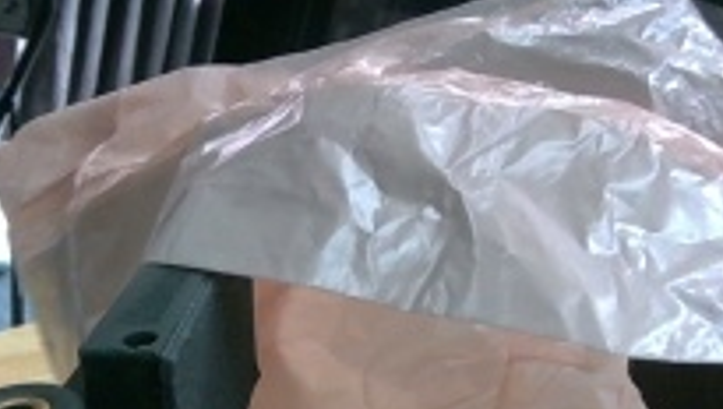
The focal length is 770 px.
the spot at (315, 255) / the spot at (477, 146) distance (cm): 2.2
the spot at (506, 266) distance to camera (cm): 7.9
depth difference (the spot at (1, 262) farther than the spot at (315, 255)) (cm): 166.5
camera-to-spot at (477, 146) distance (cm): 8.8
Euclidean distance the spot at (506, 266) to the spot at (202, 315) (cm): 3.2
